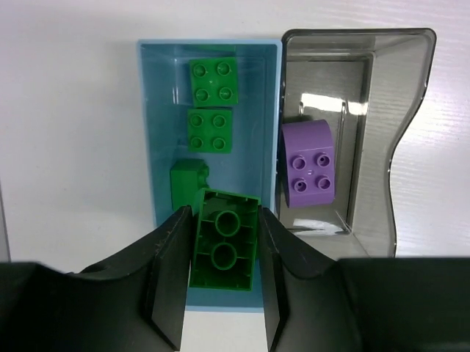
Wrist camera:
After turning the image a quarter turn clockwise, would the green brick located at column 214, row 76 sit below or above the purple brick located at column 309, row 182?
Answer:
above
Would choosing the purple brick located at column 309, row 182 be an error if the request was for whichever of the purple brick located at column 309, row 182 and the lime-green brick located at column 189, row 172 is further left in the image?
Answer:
yes
